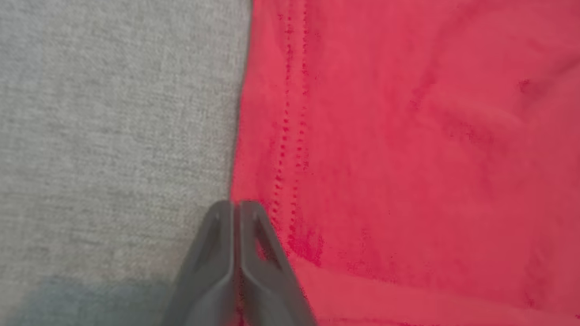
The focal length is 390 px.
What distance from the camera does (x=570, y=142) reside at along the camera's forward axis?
15.0 centimetres

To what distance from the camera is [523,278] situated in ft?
0.419

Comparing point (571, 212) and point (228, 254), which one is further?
point (571, 212)

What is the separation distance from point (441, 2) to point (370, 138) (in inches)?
2.86

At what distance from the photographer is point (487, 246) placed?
4.98 inches

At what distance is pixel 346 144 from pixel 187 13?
0.062 m

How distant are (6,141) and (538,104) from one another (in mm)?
172

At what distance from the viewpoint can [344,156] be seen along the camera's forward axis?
0.116m

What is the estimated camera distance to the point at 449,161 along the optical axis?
0.430ft

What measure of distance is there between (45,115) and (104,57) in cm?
2.3

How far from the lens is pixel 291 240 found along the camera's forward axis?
0.103 m

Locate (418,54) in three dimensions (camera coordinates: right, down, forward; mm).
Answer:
(45, -38, 143)

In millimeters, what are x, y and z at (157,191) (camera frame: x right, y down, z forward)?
(-34, 8, 97)

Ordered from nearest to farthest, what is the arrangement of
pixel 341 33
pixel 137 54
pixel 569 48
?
pixel 137 54 < pixel 341 33 < pixel 569 48

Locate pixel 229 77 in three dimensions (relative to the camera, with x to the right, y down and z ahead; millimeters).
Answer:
(-18, -25, 116)

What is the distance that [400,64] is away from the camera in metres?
0.138

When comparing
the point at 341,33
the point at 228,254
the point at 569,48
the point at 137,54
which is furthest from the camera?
the point at 569,48

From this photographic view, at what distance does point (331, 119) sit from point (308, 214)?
0.099 feet

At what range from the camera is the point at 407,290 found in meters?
0.109

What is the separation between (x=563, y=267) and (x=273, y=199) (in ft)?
0.338

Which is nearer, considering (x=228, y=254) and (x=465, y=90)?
(x=228, y=254)

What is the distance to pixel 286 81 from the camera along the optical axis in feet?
0.382

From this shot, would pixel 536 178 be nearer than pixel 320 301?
No
